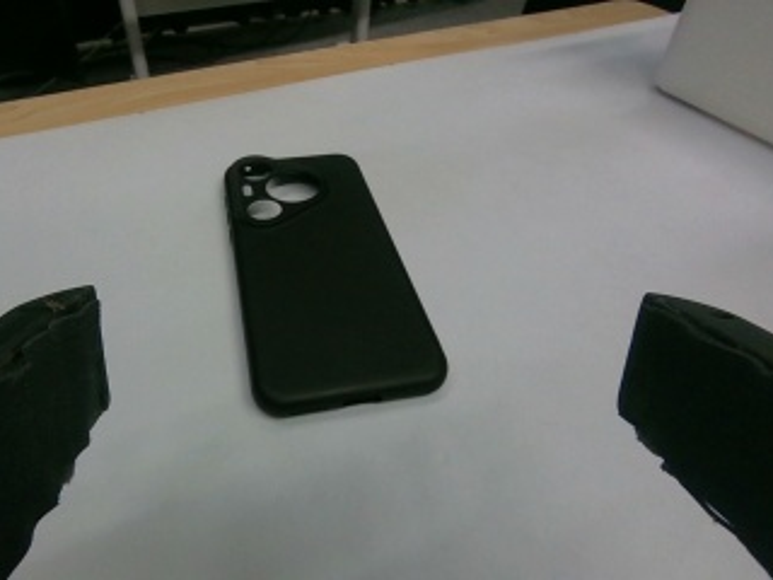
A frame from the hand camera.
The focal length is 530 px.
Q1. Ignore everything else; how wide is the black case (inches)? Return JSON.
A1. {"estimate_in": 2.9}

